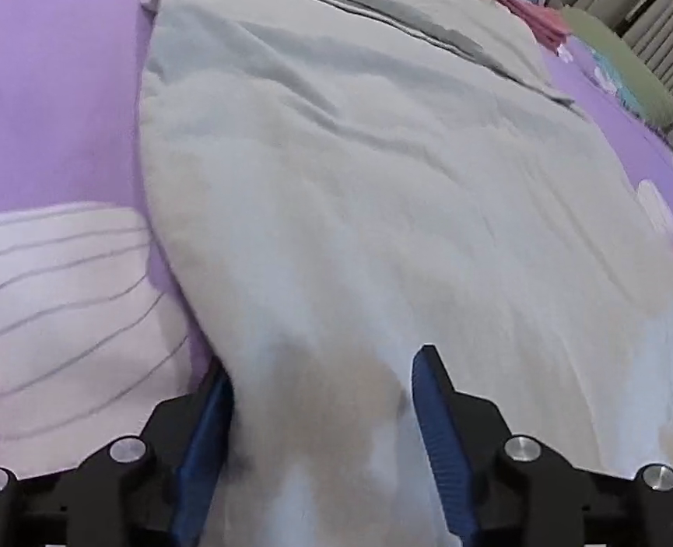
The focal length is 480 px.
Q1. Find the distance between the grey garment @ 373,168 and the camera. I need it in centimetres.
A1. 20.0 cm

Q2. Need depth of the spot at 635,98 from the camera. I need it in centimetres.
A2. 108.2 cm

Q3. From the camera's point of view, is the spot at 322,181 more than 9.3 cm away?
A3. yes

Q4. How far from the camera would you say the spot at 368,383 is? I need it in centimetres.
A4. 13.3 cm

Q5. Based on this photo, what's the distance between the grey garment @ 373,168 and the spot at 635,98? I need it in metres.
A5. 1.278 m

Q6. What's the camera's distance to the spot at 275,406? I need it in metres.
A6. 0.116 m

